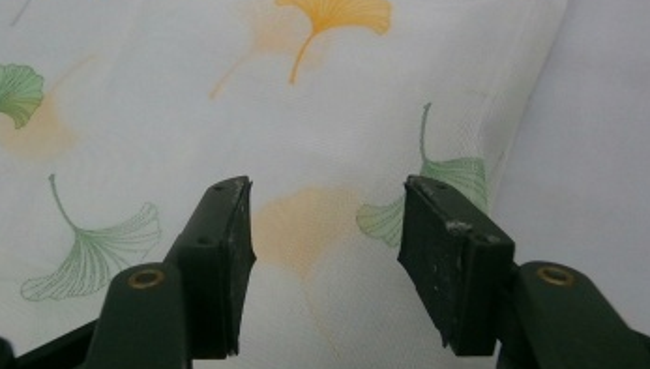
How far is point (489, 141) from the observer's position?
0.502 ft

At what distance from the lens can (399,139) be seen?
0.159 m

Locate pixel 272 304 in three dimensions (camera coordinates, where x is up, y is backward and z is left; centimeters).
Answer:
(-4.2, -14.1, 1.9)

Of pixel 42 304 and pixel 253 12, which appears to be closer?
pixel 42 304

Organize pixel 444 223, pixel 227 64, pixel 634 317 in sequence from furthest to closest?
pixel 227 64, pixel 634 317, pixel 444 223

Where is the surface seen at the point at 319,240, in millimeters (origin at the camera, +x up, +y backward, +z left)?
(-20, -147, 2)

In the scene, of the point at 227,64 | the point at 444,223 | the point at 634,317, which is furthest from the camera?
the point at 227,64

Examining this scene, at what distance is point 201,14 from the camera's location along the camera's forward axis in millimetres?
201

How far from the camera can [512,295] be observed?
0.234 ft

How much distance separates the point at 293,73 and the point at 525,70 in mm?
93

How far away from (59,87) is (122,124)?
0.157 ft

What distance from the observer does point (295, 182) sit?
0.519 feet

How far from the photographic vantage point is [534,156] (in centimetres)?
14.9

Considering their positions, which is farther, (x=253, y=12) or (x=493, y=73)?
(x=253, y=12)

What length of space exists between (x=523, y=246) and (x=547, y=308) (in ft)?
0.266

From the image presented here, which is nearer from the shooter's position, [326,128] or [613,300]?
[613,300]

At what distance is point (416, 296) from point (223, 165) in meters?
0.090

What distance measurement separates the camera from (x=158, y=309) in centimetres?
6.1

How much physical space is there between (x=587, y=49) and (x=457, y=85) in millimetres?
50

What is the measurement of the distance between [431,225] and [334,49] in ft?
0.386

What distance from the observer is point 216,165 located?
0.166m

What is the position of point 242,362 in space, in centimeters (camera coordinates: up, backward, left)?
(-6.0, -13.5, 2.8)

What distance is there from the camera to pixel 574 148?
0.148 meters
